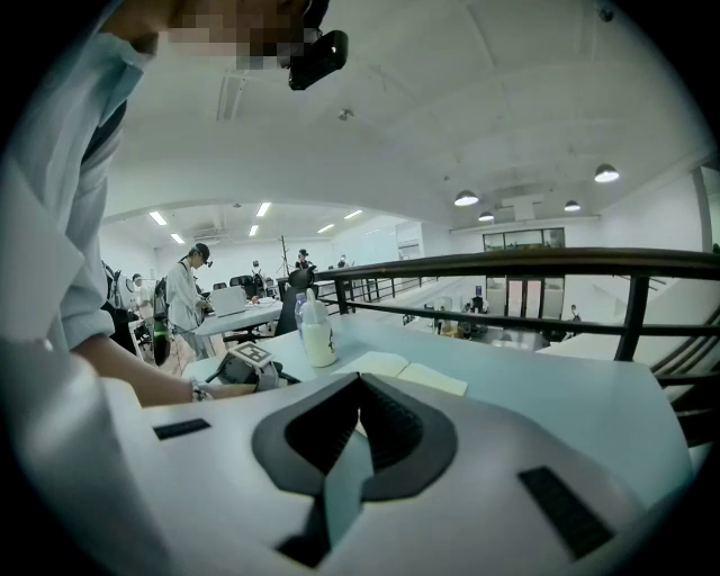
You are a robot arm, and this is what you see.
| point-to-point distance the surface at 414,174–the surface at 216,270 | 22.5 ft |
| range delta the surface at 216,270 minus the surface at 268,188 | 8.4 ft |
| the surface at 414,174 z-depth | 13.5 ft |
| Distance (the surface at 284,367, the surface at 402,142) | 14.5 ft |
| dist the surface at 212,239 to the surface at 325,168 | 15.5 ft |
